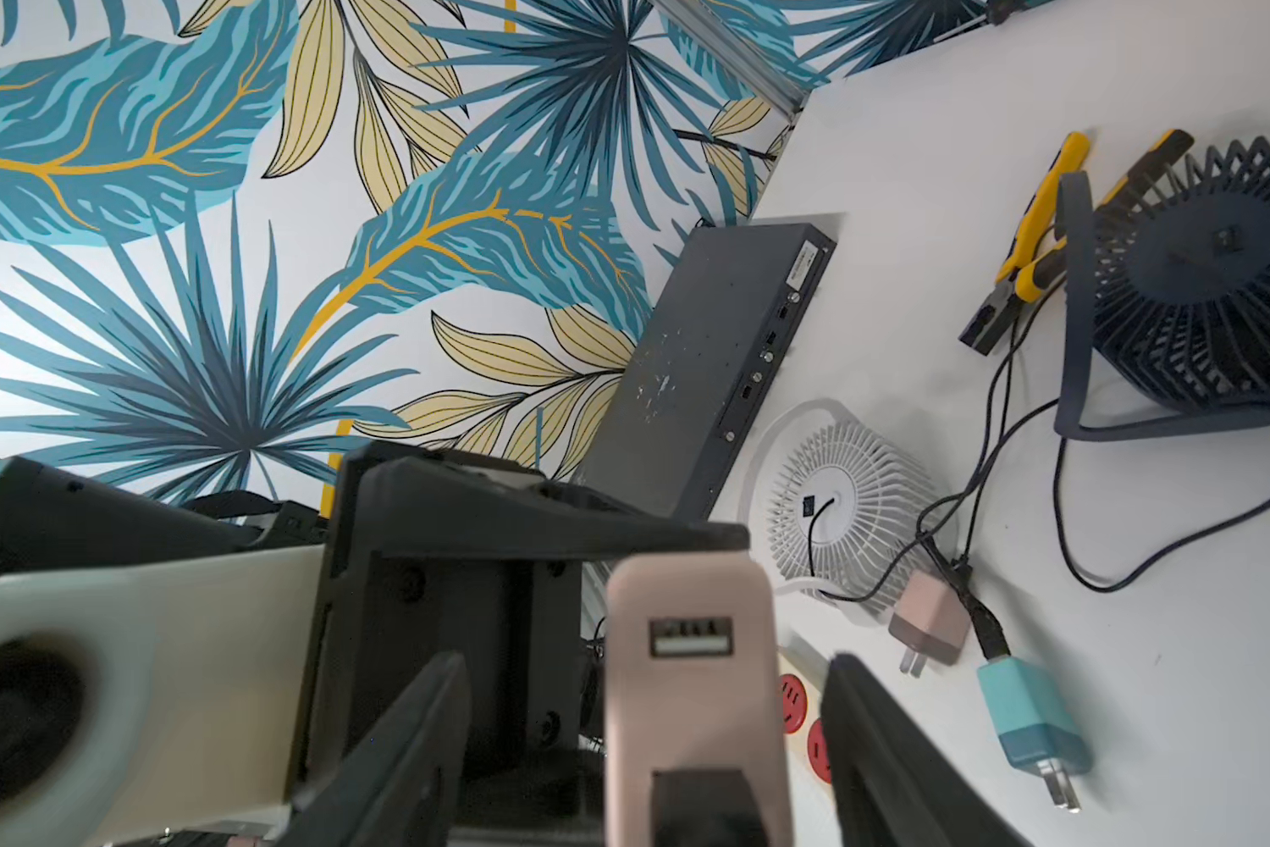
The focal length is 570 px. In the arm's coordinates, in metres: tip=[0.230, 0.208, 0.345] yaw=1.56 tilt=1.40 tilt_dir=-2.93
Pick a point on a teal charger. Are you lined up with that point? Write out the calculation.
Teal charger: at (1029, 723)
Going straight down, the gripper lands: below the image
Error right in the image ~ -0.057 m
Error up in the image ~ 0.064 m
Image right, in the arm's axes = (cos(yaw), sin(yaw)) = (cos(1.56), sin(1.56)) = (0.011, 1.000)
Image up, in the arm's axes = (-sin(yaw), cos(yaw)) = (-1.000, 0.011)
Move = error right * image right + error up * image up = -0.057 * (0.011, 1.000) + 0.064 * (-1.000, 0.011) = (-0.065, -0.056) m
New position = tip + move = (0.230, 0.208) + (-0.065, -0.056) = (0.165, 0.152) m
Length of the move = sqrt((-0.065)**2 + (-0.056)**2) = 0.086 m
Lined up (within 0.02 m)? 0.086 >= 0.02, so no
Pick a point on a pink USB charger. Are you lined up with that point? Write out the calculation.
Pink USB charger: at (686, 694)
Going straight down, the gripper lands: below the image
Error right in the image ~ 0.015 m
Error up in the image ~ -0.006 m (measured in the arm's xy plane; from this camera angle, the point appears above the landing spot)
Image right, in the arm's axes = (cos(yaw), sin(yaw)) = (cos(1.56), sin(1.56)) = (0.011, 1.000)
Image up, in the arm's axes = (-sin(yaw), cos(yaw)) = (-1.000, 0.011)
Move = error right * image right + error up * image up = 0.015 * (0.011, 1.000) + (-0.006) * (-1.000, 0.011) = (0.006, 0.015) m
New position = tip + move = (0.230, 0.208) + (0.006, 0.015) = (0.236, 0.223) m
Length of the move = sqrt(0.006**2 + 0.015**2) = 0.016 m
Lined up (within 0.02 m)? 0.016 < 0.02, so yes
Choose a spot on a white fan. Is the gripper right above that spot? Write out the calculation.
White fan: at (841, 509)
Going straight down, the gripper lands: below the image
Error right in the image ~ -0.113 m
Error up in the image ~ 0.204 m
Image right, in the arm's axes = (cos(yaw), sin(yaw)) = (cos(1.56), sin(1.56)) = (0.011, 1.000)
Image up, in the arm's axes = (-sin(yaw), cos(yaw)) = (-1.000, 0.011)
Move = error right * image right + error up * image up = -0.113 * (0.011, 1.000) + 0.204 * (-1.000, 0.011) = (-0.205, -0.111) m
New position = tip + move = (0.230, 0.208) + (-0.205, -0.111) = (0.025, 0.097) m
Length of the move = sqrt((-0.205)**2 + (-0.111)**2) = 0.233 m
Lined up (within 0.02 m)? 0.233 >= 0.02, so no
